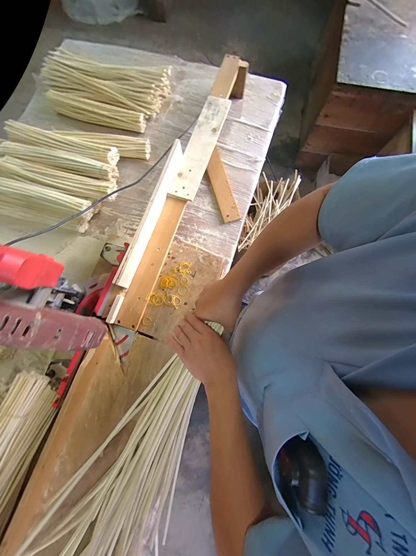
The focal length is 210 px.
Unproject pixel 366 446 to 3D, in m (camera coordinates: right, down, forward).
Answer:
(0.128, 0.135, 0.167)

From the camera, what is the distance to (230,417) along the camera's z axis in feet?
1.086

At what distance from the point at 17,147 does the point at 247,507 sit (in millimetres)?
1091

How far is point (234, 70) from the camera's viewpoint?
0.701m

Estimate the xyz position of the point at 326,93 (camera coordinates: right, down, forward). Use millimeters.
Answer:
(628, -978, 1102)

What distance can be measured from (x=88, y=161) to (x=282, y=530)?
93.3cm

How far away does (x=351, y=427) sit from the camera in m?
0.180

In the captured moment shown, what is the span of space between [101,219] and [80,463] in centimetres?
69.3

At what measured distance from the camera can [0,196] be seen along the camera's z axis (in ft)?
2.202

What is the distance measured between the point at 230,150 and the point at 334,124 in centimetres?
89.6

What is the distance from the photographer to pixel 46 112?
0.852 meters

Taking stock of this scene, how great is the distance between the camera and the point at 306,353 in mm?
264

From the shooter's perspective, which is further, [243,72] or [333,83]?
[333,83]

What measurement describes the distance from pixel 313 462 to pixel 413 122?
162.9 cm

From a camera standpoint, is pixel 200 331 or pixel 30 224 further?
pixel 30 224

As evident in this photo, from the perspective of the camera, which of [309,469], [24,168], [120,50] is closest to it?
[309,469]

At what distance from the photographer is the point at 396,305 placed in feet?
0.613

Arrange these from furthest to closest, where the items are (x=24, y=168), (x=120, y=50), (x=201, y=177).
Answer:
(x=120, y=50) > (x=24, y=168) > (x=201, y=177)

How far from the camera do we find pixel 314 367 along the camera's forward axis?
0.800ft

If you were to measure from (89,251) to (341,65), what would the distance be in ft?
4.823

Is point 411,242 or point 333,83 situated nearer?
point 411,242

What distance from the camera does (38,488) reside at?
0.454m

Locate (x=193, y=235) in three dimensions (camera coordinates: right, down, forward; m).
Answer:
(-0.050, -0.146, 0.717)
